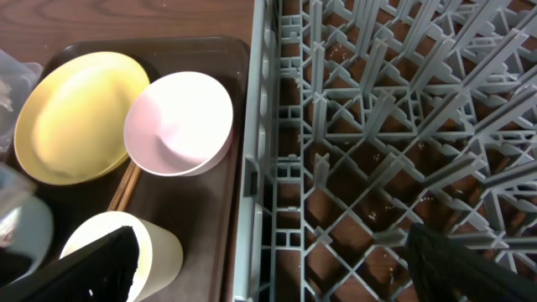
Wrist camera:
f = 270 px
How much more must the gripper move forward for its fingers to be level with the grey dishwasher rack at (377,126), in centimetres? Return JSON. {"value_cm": 17.2}
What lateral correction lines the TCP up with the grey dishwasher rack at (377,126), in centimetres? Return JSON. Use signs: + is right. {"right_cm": 10.5}
